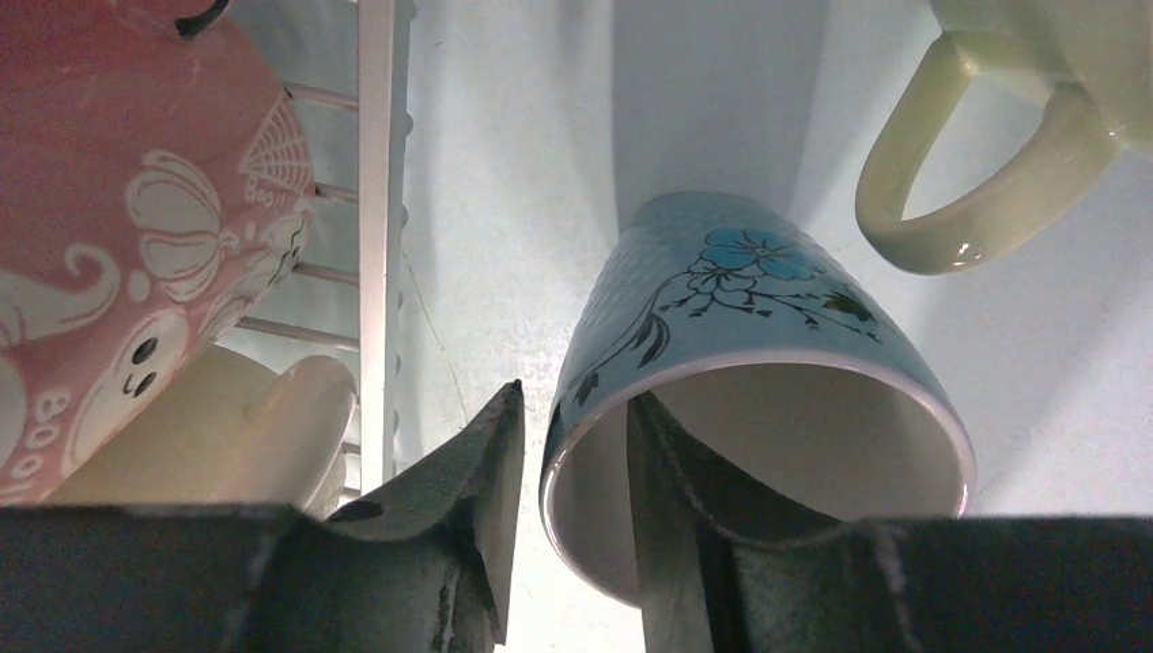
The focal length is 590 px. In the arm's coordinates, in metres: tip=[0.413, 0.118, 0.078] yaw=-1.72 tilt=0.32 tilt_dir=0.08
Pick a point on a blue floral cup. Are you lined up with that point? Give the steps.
Blue floral cup: at (730, 323)
Where the gripper would land: (575, 393)
Offset right in the image ≈ 0.029 m
Offset up in the image ≈ 0.042 m
Image right, in the arm's axes = (cos(yaw), sin(yaw)) = (cos(-1.72), sin(-1.72)) = (-0.149, -0.989)
Image up, in the arm's axes = (-sin(yaw), cos(yaw)) = (0.989, -0.149)
Move = offset right * image right + offset up * image up = 0.029 * (-0.149, -0.989) + 0.042 * (0.989, -0.149) = (0.037, -0.035) m
New position = tip + move = (0.413, 0.118) + (0.037, -0.035) = (0.450, 0.083) m
Length of the move = sqrt(0.037^2 + (-0.035)^2) = 0.051 m
Lined up (within 0.02 m)? 0.051 >= 0.02, so no
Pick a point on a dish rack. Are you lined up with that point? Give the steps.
Dish rack: at (378, 102)
Where the gripper would land: (575, 393)
Offset right in the image ≈ -0.036 m
Offset up in the image ≈ 0.071 m
Image right, in the arm's axes = (cos(yaw), sin(yaw)) = (cos(-1.72), sin(-1.72)) = (-0.149, -0.989)
Image up, in the arm's axes = (-sin(yaw), cos(yaw)) = (0.989, -0.149)
Move = offset right * image right + offset up * image up = -0.036 * (-0.149, -0.989) + 0.071 * (0.989, -0.149) = (0.076, 0.025) m
New position = tip + move = (0.413, 0.118) + (0.076, 0.025) = (0.489, 0.143) m
Length of the move = sqrt(0.076^2 + 0.025^2) = 0.080 m
Lined up (within 0.02 m)? 0.080 >= 0.02, so no
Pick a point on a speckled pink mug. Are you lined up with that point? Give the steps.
Speckled pink mug: at (158, 162)
Where the gripper would land: (575, 393)
Offset right in the image ≈ -0.066 m
Offset up in the image ≈ 0.067 m
Image right, in the arm's axes = (cos(yaw), sin(yaw)) = (cos(-1.72), sin(-1.72)) = (-0.149, -0.989)
Image up, in the arm's axes = (-sin(yaw), cos(yaw)) = (0.989, -0.149)
Move = offset right * image right + offset up * image up = -0.066 * (-0.149, -0.989) + 0.067 * (0.989, -0.149) = (0.076, 0.055) m
New position = tip + move = (0.413, 0.118) + (0.076, 0.055) = (0.489, 0.173) m
Length of the move = sqrt(0.076^2 + 0.055^2) = 0.094 m
Lined up (within 0.02 m)? 0.094 >= 0.02, so no
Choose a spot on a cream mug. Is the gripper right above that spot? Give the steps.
Cream mug: at (1062, 48)
Where the gripper would land: (575, 393)
Offset right in the image ≈ 0.083 m
Offset up in the image ≈ 0.082 m
Image right, in the arm's axes = (cos(yaw), sin(yaw)) = (cos(-1.72), sin(-1.72)) = (-0.149, -0.989)
Image up, in the arm's axes = (-sin(yaw), cos(yaw)) = (0.989, -0.149)
Move = offset right * image right + offset up * image up = 0.083 * (-0.149, -0.989) + 0.082 * (0.989, -0.149) = (0.069, -0.094) m
New position = tip + move = (0.413, 0.118) + (0.069, -0.094) = (0.482, 0.024) m
Length of the move = sqrt(0.069^2 + (-0.094)^2) = 0.117 m
Lined up (within 0.02 m)? 0.117 >= 0.02, so no
